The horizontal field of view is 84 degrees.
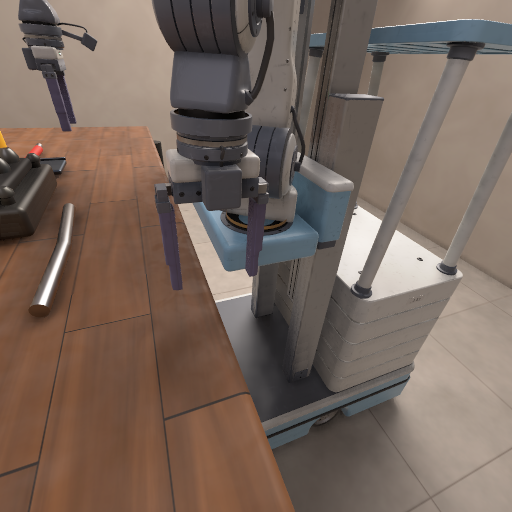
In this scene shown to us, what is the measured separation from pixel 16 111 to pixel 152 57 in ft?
3.68

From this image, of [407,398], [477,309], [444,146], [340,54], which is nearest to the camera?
[340,54]

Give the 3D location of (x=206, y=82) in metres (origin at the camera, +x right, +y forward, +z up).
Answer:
(-0.037, 0.213, 0.130)

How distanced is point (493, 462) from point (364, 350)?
0.68 metres

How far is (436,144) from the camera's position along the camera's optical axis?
204.6 centimetres

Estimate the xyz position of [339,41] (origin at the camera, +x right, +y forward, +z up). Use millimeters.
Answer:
(137, 467, 353)

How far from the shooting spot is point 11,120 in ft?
7.20

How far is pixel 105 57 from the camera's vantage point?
7.195 feet

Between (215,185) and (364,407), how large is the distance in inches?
42.72

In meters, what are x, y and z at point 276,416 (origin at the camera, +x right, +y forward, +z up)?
(0.060, 0.837, -0.473)

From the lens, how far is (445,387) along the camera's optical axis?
118.5cm

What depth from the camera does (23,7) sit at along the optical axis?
0.52m

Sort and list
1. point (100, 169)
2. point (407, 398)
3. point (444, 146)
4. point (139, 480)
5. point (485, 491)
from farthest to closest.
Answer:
point (444, 146) → point (407, 398) → point (485, 491) → point (100, 169) → point (139, 480)

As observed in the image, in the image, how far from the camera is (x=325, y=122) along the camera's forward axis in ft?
1.73

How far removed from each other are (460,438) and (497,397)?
11.69 inches

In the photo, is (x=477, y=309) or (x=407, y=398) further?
(x=477, y=309)

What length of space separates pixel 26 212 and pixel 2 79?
249.6 centimetres

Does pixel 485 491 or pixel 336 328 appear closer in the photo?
pixel 336 328

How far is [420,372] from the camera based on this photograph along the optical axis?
1.24m

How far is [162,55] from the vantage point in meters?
2.31

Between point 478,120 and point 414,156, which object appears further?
point 478,120

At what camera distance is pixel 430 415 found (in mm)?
1085

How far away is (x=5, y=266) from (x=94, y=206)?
205mm
